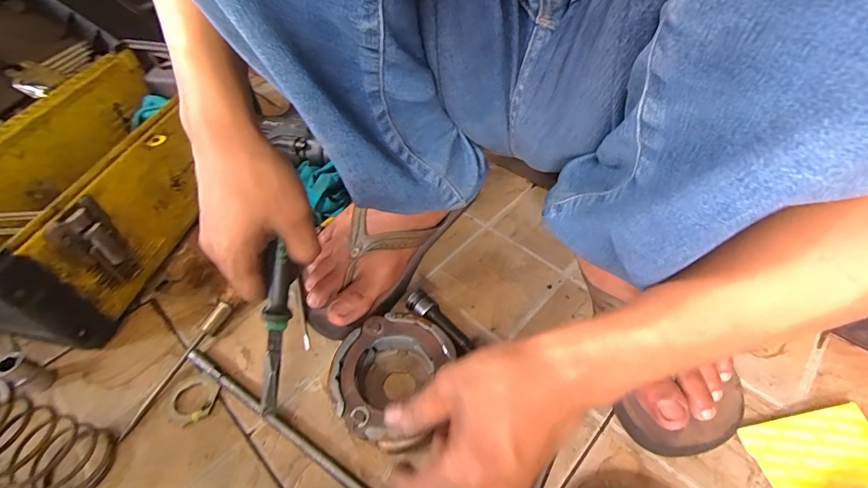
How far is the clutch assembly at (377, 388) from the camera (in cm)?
32.6
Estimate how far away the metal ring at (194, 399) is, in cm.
34.1
